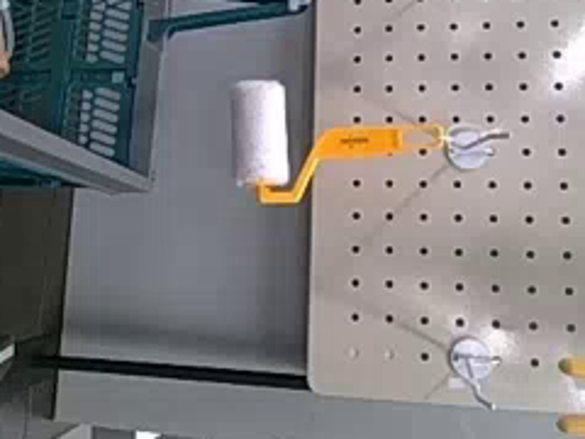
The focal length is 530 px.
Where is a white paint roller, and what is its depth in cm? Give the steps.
Location: (257, 96)
Edge pixels: (260, 81), (260, 184)
Size in the image = 184 − 81 = 103 px
Real size ≈ 7.5 cm
Depth = focal length × real size ÷ size in the image = 530 × 7.5 ÷ 103 = 38.6 cm
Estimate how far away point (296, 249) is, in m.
0.504
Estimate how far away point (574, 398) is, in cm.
41.5
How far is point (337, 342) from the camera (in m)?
0.451
